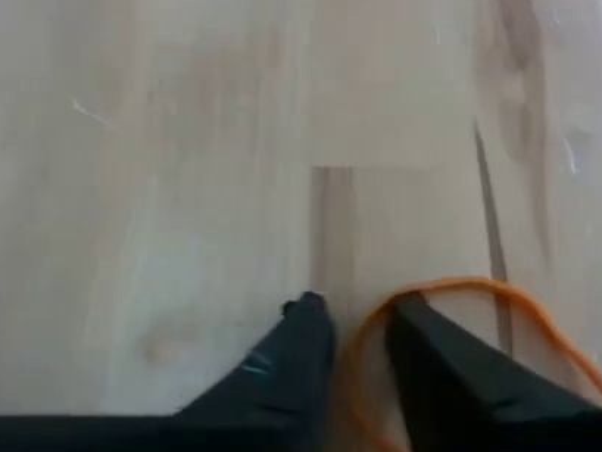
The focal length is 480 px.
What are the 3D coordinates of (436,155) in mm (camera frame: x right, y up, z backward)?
(32, 17, -113)

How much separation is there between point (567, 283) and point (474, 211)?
25 millimetres

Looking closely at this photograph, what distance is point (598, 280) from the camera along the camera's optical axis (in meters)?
0.10

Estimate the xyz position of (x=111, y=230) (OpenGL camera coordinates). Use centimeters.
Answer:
(-4.1, -0.1, -10.5)

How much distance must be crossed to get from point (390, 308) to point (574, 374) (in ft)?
0.13

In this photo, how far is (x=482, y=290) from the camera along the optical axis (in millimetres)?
102

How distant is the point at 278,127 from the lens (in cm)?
11.4

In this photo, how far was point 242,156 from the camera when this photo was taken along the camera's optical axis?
0.11 metres

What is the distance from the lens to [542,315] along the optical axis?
3.86 inches

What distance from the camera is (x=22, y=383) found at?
9.7 centimetres

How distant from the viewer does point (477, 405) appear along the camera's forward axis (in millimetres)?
61

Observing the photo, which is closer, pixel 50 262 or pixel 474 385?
pixel 474 385

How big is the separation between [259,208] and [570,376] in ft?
0.24

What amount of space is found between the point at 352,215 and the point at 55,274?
0.07 metres

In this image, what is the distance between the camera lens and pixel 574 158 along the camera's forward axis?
11.2 centimetres

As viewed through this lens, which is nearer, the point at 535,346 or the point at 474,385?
the point at 474,385

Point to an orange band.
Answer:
(526, 301)
